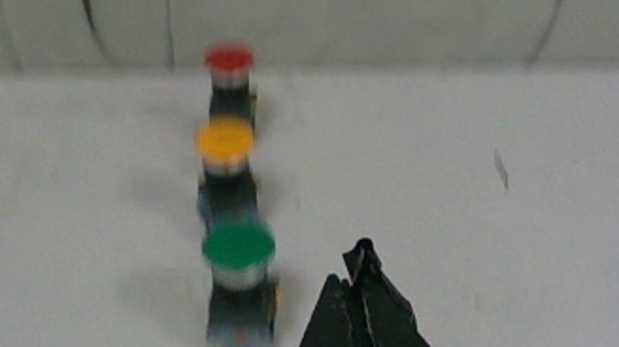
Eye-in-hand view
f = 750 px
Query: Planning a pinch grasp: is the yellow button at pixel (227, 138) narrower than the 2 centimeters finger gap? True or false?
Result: False
